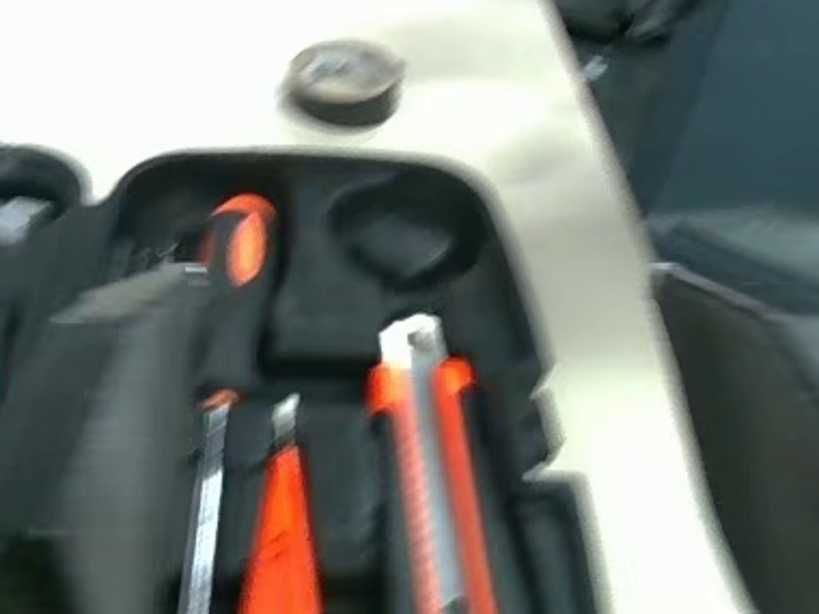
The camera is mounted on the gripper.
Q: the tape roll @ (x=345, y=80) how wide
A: About 5.2 cm
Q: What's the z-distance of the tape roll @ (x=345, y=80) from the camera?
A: About 39.7 cm
